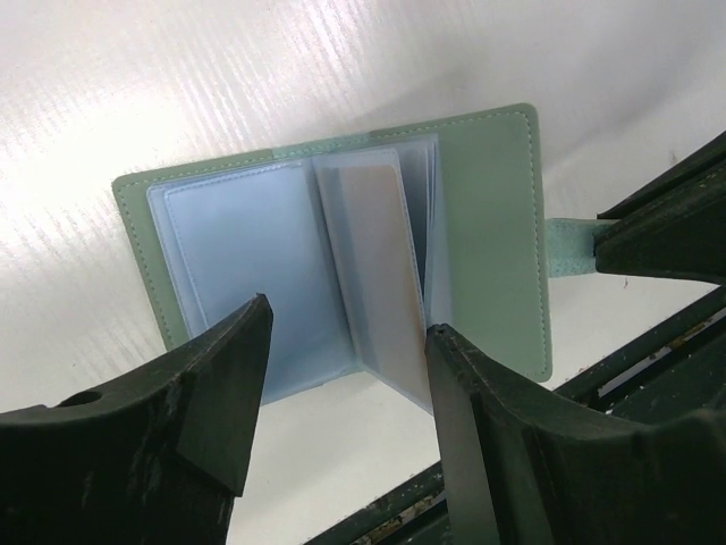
- Tell me how far it is between the surface at (x=246, y=390) and the surface at (x=47, y=372). Report lengths in centimetres. Answer in JSON.
- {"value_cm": 10.2}
- Work out how far the surface at (x=47, y=372) is from the camera's viewpoint. Report lengths in centimetres. Answer in JSON.
- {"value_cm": 17.0}
- Pick the nearer of the surface at (x=172, y=386) and the surface at (x=55, y=241). Answer in JSON.
- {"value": "surface at (x=172, y=386)"}
- Can you tell me which is farther away, the surface at (x=246, y=390) or the surface at (x=96, y=333)? Answer in JSON.
- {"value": "surface at (x=96, y=333)"}
